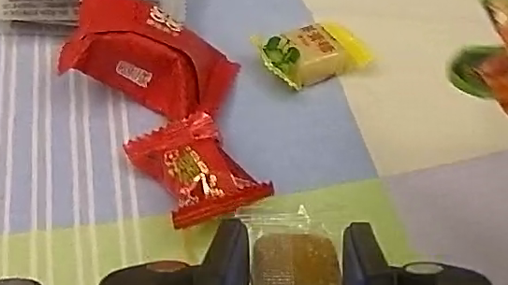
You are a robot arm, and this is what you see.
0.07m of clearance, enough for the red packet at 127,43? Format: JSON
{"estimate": true}
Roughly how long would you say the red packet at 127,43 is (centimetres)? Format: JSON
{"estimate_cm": 6.1}
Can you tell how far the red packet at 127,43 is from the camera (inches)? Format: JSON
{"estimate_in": 9.6}
